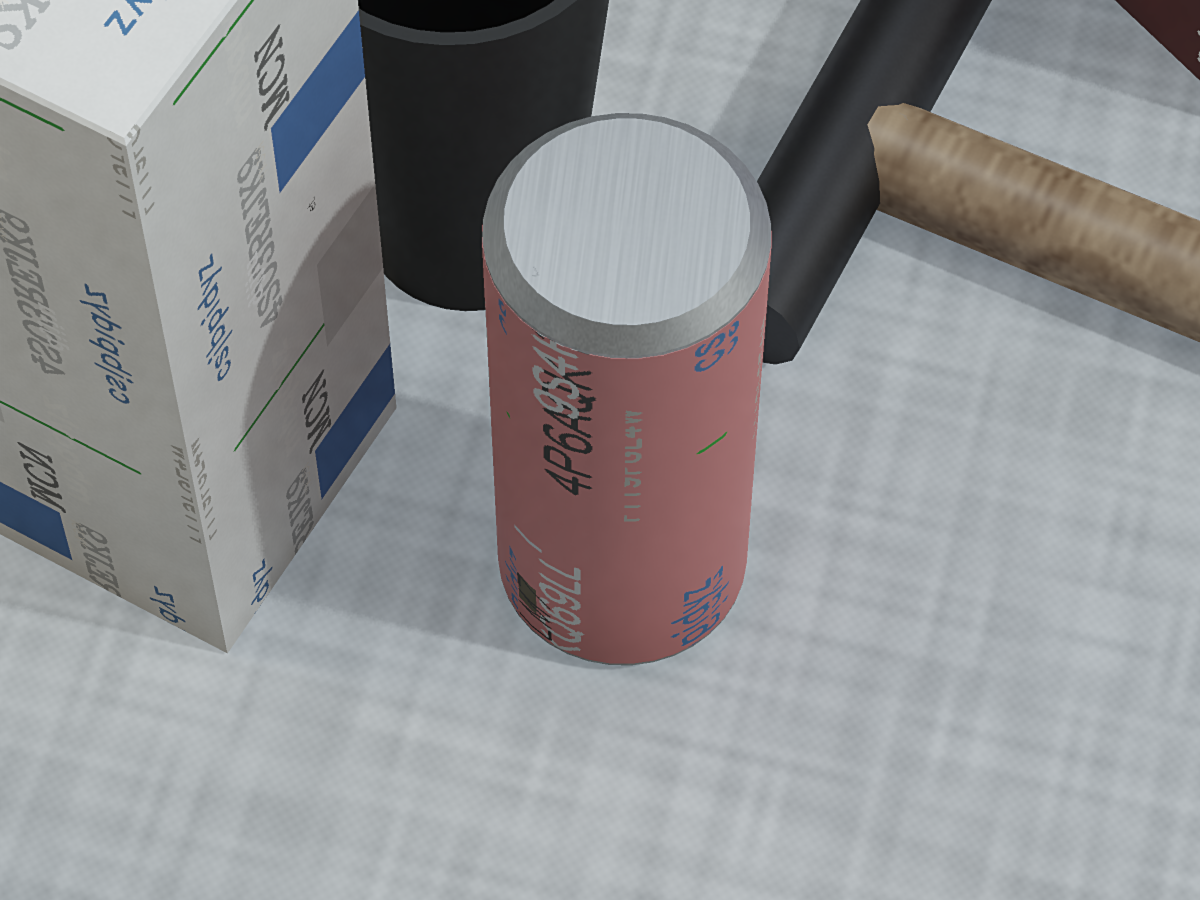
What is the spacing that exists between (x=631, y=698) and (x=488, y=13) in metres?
0.15

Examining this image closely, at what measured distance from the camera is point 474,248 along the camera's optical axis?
77.9 centimetres

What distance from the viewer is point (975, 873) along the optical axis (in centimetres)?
74.0

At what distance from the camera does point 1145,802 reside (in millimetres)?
748

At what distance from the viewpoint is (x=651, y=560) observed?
718mm

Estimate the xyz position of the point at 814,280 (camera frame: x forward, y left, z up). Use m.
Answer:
(0.786, -0.047, 0.037)

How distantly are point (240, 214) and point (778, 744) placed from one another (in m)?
0.17

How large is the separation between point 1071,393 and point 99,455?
0.720 ft

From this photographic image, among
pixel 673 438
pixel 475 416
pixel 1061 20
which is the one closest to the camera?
pixel 673 438

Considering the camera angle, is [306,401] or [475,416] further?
[475,416]

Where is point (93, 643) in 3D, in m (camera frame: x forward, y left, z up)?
(0.765, 0.107, -0.041)

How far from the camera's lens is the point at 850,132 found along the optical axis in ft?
2.62

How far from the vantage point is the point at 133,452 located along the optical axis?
70.2 cm

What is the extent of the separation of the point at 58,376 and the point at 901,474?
0.20 meters

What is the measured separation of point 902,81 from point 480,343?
111 mm

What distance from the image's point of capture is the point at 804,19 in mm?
846

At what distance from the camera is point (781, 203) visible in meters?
0.79

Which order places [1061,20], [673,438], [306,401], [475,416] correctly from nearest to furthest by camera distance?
[673,438] < [306,401] < [475,416] < [1061,20]

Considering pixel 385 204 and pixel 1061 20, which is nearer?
pixel 385 204

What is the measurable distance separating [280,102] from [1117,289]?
222 mm

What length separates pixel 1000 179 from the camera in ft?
2.60

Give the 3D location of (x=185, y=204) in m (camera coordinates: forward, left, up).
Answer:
(0.633, 0.073, 0.043)

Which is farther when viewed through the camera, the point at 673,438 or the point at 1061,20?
the point at 1061,20
